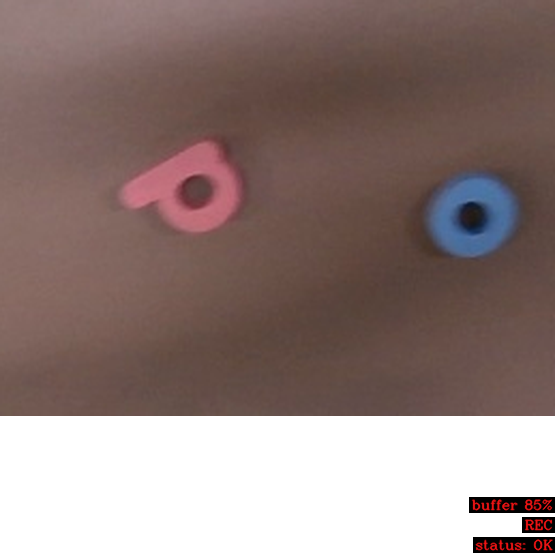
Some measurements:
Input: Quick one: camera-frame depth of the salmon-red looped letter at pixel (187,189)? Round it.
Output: I'd say 10 inches.
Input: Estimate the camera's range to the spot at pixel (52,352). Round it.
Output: About 10 inches.
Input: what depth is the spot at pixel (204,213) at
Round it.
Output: I'd say 10 inches.
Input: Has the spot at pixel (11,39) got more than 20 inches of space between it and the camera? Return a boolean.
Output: false
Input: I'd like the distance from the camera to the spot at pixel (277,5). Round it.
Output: 10 inches.
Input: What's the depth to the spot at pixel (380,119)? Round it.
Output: The depth is 10 inches.
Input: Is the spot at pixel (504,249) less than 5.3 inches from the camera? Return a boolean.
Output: false
